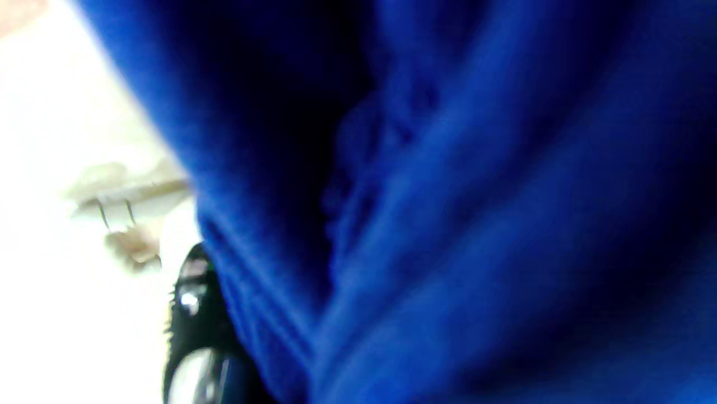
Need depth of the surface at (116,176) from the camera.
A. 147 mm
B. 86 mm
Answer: A.
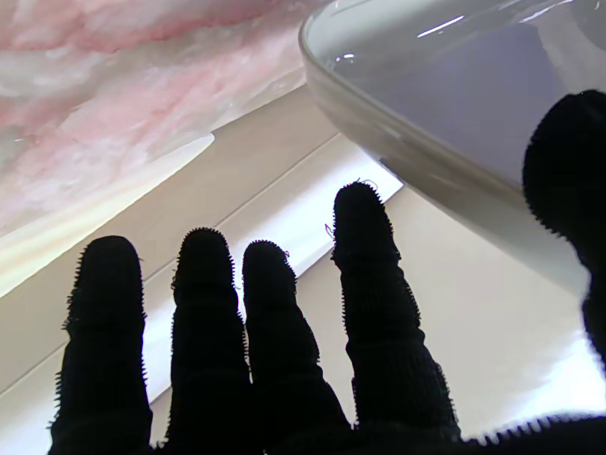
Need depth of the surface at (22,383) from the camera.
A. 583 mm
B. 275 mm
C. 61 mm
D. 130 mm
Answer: B.
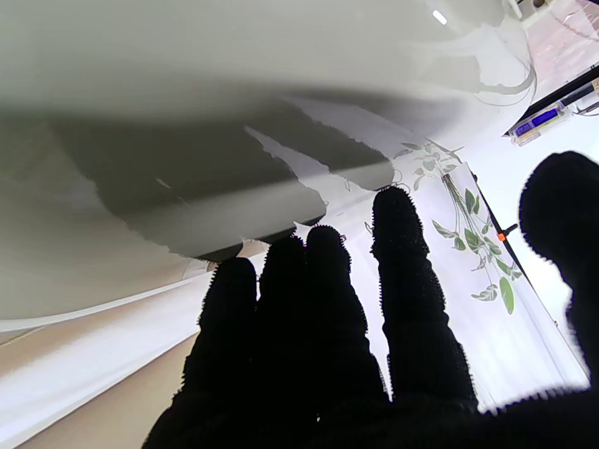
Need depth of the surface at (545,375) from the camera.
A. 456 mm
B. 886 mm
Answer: B.
